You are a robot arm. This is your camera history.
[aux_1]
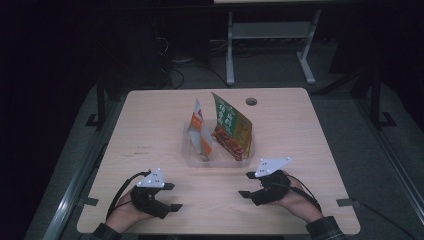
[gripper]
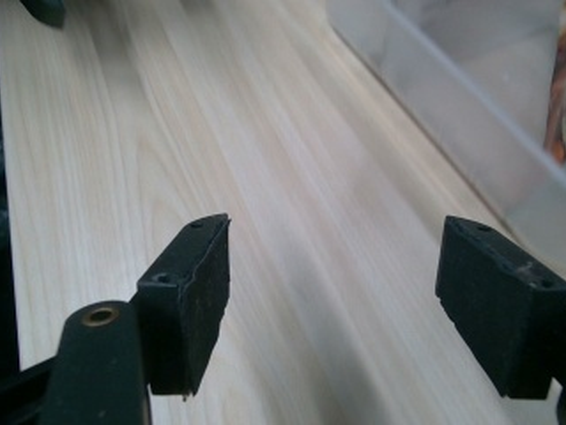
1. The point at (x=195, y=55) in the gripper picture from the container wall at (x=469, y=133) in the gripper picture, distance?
17.0 centimetres
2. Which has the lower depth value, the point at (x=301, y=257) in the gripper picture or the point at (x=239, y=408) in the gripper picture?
The point at (x=239, y=408) in the gripper picture
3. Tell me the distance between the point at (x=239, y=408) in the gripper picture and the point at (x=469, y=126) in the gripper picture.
14.3 centimetres
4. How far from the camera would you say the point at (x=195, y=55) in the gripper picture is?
24.2 centimetres
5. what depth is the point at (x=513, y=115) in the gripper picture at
19.7 centimetres
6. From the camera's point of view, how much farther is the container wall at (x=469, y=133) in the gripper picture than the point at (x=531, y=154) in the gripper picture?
3.1 centimetres
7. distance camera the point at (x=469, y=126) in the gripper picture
15.8 centimetres
